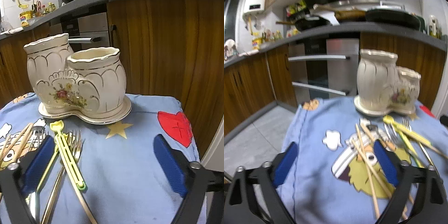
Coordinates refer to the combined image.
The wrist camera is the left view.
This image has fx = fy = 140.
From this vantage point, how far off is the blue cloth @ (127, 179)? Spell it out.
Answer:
Six inches
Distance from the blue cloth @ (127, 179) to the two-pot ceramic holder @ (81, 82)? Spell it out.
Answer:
Five inches
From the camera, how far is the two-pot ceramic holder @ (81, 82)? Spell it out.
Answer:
Seven inches
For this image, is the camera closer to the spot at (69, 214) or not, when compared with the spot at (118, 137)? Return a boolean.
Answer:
True
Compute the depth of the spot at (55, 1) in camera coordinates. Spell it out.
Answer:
Forty-nine inches
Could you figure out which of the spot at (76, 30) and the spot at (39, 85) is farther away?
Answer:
The spot at (76, 30)
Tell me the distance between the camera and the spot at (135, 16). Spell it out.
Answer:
Fourteen inches
